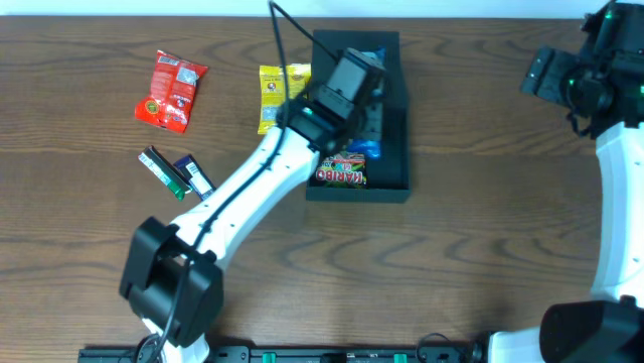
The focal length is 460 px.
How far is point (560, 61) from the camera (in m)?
0.621
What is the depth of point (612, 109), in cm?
46.5
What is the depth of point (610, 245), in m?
0.441
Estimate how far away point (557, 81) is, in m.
0.629
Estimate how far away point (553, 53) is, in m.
0.621
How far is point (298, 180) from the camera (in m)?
0.539
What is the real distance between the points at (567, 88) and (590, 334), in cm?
32.7
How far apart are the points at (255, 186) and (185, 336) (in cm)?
16.5
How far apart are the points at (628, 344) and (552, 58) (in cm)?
37.0
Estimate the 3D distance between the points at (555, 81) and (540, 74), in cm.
2.7
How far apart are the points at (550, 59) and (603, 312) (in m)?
0.366
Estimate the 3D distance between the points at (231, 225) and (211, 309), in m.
0.094
